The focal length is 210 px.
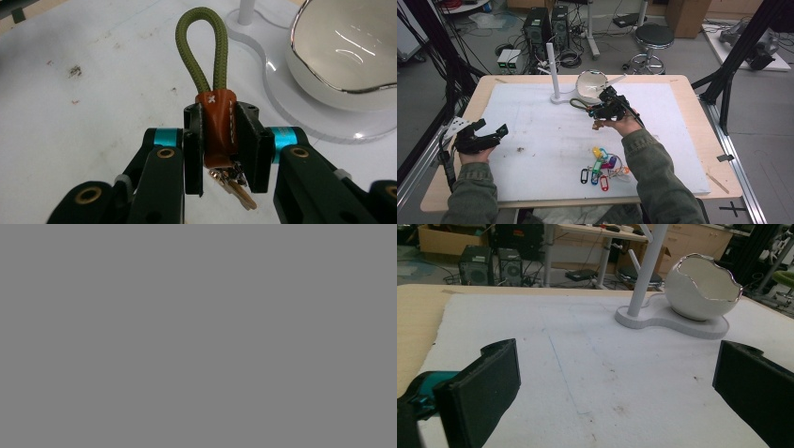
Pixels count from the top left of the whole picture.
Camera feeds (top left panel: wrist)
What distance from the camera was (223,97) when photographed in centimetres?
10.3

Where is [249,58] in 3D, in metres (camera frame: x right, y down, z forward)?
(0.072, -0.076, 0.290)

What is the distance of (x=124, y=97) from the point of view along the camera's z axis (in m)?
0.276

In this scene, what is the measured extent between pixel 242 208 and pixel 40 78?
0.332 metres

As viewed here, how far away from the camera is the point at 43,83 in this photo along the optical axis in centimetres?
29.9

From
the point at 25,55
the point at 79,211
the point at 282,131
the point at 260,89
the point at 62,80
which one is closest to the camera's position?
the point at 79,211

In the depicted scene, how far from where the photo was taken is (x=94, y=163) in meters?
0.237

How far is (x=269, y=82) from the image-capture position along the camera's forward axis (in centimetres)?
25.4

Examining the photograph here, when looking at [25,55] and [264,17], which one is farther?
[25,55]

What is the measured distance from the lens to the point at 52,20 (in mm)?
364

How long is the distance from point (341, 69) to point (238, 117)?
0.222 m

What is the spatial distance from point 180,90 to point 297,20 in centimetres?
15.4

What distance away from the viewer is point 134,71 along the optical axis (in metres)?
0.296

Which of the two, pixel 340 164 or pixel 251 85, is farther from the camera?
pixel 251 85

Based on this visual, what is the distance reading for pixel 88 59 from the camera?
12.32 inches

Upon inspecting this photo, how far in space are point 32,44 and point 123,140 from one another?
25.4 centimetres

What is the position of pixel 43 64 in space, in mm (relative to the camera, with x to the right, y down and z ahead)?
(-241, -74, 317)
